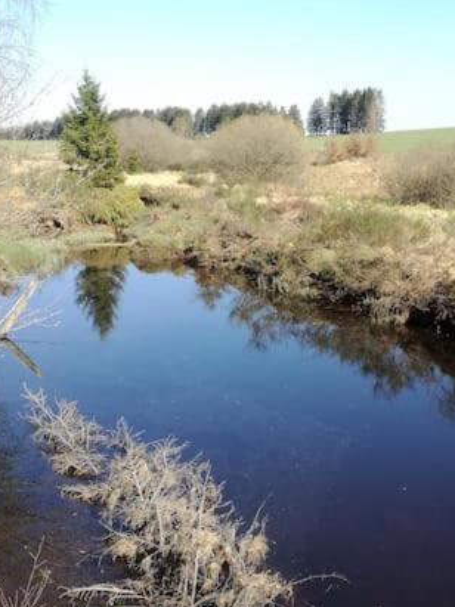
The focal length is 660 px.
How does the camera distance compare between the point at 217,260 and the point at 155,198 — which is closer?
the point at 217,260

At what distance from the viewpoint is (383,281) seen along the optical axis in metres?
17.8

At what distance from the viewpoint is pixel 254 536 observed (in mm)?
7784

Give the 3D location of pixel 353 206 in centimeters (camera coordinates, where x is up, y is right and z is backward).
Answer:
(342, 448, -2351)

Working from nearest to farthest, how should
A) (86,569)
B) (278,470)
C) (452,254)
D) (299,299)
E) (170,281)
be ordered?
(86,569) → (278,470) → (452,254) → (299,299) → (170,281)

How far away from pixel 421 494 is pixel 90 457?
16.1 ft

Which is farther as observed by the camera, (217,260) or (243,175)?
(243,175)

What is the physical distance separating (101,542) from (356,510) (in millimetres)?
3396

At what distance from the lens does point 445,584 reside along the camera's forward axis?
23.2ft

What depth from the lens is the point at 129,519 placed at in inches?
315

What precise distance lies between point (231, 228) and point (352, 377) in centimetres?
1283

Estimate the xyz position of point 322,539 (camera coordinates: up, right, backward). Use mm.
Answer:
(-2982, 1200, -8057)

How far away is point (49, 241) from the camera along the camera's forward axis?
2812 cm

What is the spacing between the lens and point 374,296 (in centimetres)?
1839

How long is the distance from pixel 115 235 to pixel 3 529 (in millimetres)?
24584

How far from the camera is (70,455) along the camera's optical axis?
32.6ft

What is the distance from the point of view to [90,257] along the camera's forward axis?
2860 centimetres

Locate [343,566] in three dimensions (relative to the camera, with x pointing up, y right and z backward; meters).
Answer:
(-3.10, 1.37, -7.49)

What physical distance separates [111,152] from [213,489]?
2991 cm

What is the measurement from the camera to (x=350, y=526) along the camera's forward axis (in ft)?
27.3

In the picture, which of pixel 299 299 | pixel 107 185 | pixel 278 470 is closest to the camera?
pixel 278 470

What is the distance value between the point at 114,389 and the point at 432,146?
21644 mm

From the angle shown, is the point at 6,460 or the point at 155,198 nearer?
the point at 6,460
